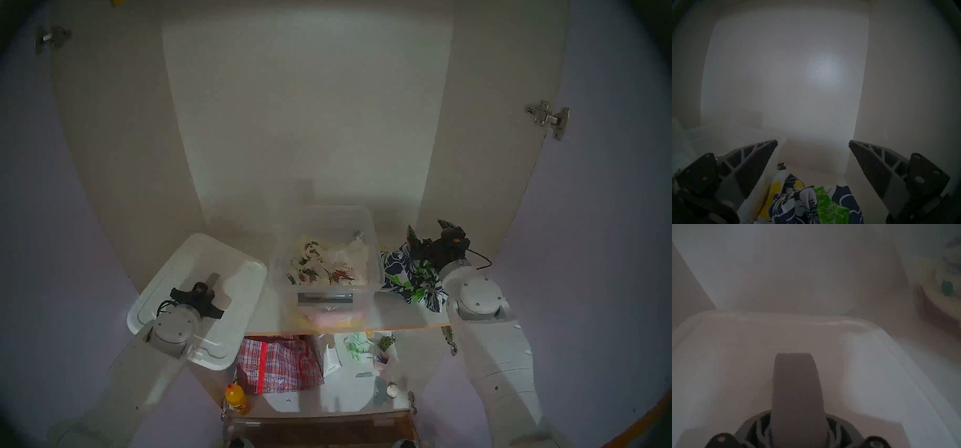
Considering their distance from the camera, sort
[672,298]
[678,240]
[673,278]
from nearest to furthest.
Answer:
[672,298] → [673,278] → [678,240]

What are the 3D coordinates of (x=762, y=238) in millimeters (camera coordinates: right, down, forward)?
(-130, -244, 413)

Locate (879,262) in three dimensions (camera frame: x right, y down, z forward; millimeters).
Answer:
(180, -211, 502)

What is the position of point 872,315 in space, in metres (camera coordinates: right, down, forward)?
(0.140, -0.051, 0.436)

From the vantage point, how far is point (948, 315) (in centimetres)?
26.8

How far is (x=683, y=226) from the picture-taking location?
35.0cm

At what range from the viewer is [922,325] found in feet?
1.056

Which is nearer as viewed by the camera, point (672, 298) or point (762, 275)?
point (672, 298)

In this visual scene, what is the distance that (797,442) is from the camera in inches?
3.19

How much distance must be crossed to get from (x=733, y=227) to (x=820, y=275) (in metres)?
0.249

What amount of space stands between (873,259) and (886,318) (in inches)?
7.93

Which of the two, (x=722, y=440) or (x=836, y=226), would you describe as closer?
(x=722, y=440)

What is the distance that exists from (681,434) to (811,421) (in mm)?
109

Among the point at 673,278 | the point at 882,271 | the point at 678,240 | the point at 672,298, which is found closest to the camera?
the point at 672,298

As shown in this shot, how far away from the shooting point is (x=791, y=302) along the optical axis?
1.605 feet

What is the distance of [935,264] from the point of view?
0.265 m

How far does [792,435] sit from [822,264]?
45.9 cm

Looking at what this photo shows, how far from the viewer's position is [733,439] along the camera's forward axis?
0.231 feet

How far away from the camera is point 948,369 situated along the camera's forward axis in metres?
0.211

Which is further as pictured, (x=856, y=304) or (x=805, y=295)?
(x=856, y=304)

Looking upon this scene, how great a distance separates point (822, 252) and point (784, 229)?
112 mm

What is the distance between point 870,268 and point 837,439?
1.663ft

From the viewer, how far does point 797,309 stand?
0.499 m
